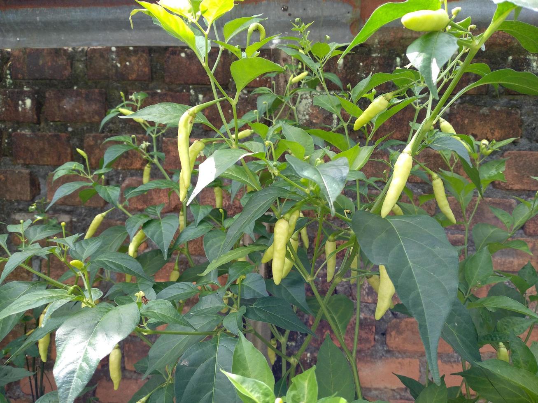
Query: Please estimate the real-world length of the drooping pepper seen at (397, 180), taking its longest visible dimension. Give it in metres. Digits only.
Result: 0.053
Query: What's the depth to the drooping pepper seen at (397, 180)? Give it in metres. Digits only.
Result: 0.457
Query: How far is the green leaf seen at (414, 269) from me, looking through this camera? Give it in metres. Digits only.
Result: 0.454
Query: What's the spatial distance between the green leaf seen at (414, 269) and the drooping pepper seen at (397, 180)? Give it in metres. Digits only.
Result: 0.063
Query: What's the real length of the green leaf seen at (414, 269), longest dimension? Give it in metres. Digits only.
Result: 0.120
